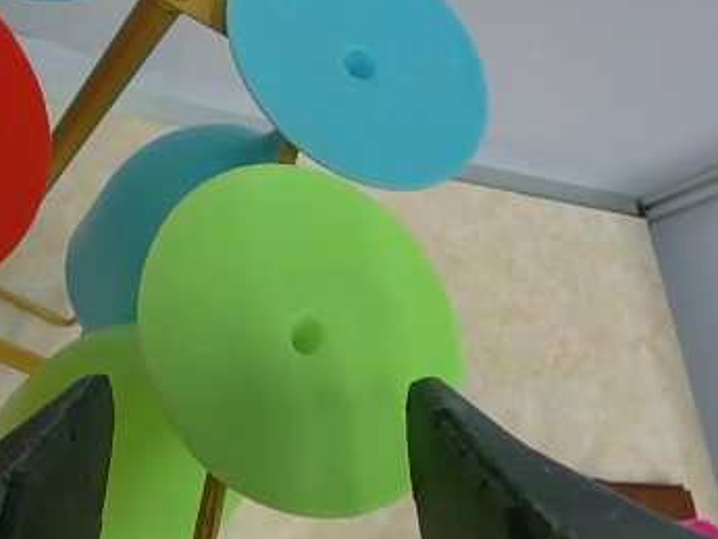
- Please tell me the depth of point x=55, y=21 as seen from the camera. [millimetres]
- 521 millimetres
- What's the camera depth reading for point x=581, y=263? [millimetres]
- 893 millimetres
- Which is at less depth: point x=510, y=392 or point x=544, y=460?
- point x=544, y=460
- Of point x=259, y=82 and point x=567, y=30, which is a longer way from the camera?
- point x=567, y=30
- Depth of point x=604, y=227 from the viewer? [millimetres]
- 947 millimetres
- Tell me how far it is between point x=259, y=82 and point x=55, y=21. [millimetres]
- 402 millimetres
- Measure how far point x=581, y=263 and point x=510, y=392 are from each other. [millimetres]
- 209 millimetres
